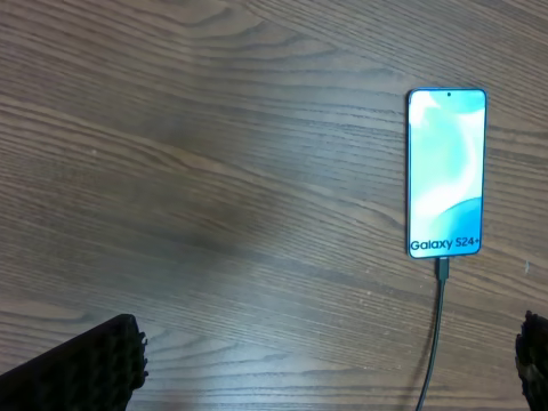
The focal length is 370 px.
What is the maximum extent of the phone? Answer in a sentence.
Answer:
I'd guess 15.7 cm.
How far is the phone from me, looking through this camera? Answer in a sentence.
Answer:
The phone sits about 33.4 cm away.
